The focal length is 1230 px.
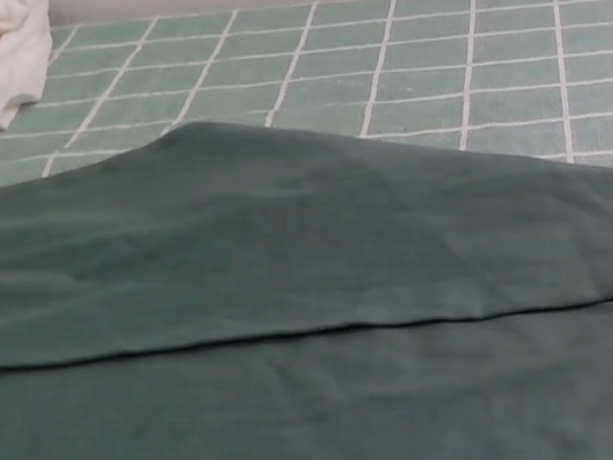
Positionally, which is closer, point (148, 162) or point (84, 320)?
point (84, 320)

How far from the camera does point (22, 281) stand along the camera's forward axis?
512mm

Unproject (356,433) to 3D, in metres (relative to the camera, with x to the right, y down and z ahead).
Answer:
(0.015, 0.065, 0.398)

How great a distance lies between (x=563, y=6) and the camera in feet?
2.360

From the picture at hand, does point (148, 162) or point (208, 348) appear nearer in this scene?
point (208, 348)

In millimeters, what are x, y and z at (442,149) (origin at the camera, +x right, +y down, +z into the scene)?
(60, -36, 557)

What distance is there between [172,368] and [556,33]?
33.6 centimetres

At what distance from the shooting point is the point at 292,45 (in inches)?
28.83

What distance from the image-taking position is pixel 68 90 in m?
0.718

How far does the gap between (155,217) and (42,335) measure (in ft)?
0.266

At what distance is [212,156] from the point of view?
0.575 m

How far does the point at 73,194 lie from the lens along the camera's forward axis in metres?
0.580

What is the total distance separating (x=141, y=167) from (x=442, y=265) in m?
0.172

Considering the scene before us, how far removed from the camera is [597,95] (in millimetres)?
601

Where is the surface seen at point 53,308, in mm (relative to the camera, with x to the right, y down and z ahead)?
(-94, 31, 494)

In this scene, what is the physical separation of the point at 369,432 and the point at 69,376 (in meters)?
0.119

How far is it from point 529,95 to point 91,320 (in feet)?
0.825

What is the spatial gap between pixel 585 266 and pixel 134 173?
0.224 meters

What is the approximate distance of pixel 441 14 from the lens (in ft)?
2.417

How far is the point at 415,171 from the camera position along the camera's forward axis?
20.82 inches
